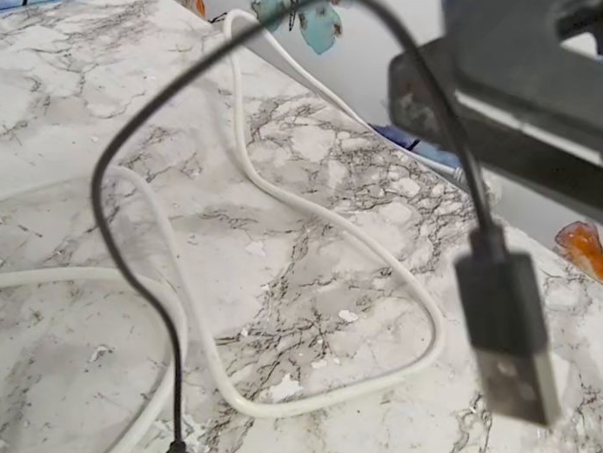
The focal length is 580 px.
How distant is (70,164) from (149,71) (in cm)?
13.9

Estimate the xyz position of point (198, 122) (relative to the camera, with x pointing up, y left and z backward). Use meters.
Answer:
(0.084, 0.082, -0.506)

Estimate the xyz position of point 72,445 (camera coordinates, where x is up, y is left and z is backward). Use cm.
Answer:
(-9.6, 10.5, -30.4)

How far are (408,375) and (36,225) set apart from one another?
0.25 meters

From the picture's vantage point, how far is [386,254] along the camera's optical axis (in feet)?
1.43

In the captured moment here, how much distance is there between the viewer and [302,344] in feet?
1.24

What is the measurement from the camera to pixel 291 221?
17.87 inches

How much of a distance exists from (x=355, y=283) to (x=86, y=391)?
18.6 centimetres

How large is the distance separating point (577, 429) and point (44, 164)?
0.40 m

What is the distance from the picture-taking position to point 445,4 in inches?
3.29

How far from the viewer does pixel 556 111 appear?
7.7cm

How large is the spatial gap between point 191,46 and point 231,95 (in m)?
0.08

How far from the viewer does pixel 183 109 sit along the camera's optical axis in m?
0.51

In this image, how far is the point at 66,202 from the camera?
406 mm

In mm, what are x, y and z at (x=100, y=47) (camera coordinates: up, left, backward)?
(151, 175, -543)

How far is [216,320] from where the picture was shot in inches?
14.72

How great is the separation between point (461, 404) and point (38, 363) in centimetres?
24.7

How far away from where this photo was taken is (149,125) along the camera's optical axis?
485 mm
